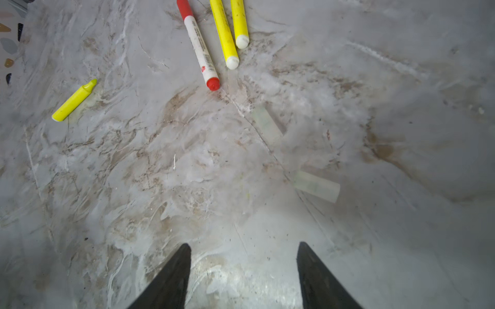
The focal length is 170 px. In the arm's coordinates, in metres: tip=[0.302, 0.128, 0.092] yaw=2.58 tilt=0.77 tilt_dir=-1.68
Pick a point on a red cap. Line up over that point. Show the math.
Red cap: at (214, 82)
Where the gripper would land: (273, 226)
Gap right in the picture ≈ -0.057 m
Gap up in the picture ≈ 0.145 m
Picture right, in the arm's axes = (cos(yaw), sin(yaw)) = (cos(2.58), sin(2.58)) = (-0.846, 0.533)
Picture up, in the arm's axes = (-sin(yaw), cos(yaw)) = (-0.533, -0.846)
Move = gap right · picture right + gap up · picture up = -0.057 · (-0.846, 0.533) + 0.145 · (-0.533, -0.846) = (-0.029, -0.153) m
Goal = tip + move = (0.302, 0.128) + (-0.029, -0.153) = (0.273, -0.025) m
Distance to move = √((-0.029)² + (-0.153)²) = 0.156 m
Lined up before moving (within 0.02 m)? 0.156 ≥ 0.02, so no
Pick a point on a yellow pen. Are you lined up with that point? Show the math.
Yellow pen: at (231, 56)
Where the gripper would land: (273, 226)
Gap right in the picture ≈ -0.035 m
Gap up in the picture ≈ 0.168 m
Picture right, in the arm's axes = (cos(yaw), sin(yaw)) = (cos(2.58), sin(2.58)) = (-0.846, 0.533)
Picture up, in the arm's axes = (-sin(yaw), cos(yaw)) = (-0.533, -0.846)
Move = gap right · picture right + gap up · picture up = -0.035 · (-0.846, 0.533) + 0.168 · (-0.533, -0.846) = (-0.060, -0.161) m
Goal = tip + move = (0.302, 0.128) + (-0.060, -0.161) = (0.242, -0.033) m
Distance to move = √((-0.060)² + (-0.161)²) = 0.172 m
Lined up (within 0.02 m)? 0.172 ≥ 0.02, so no
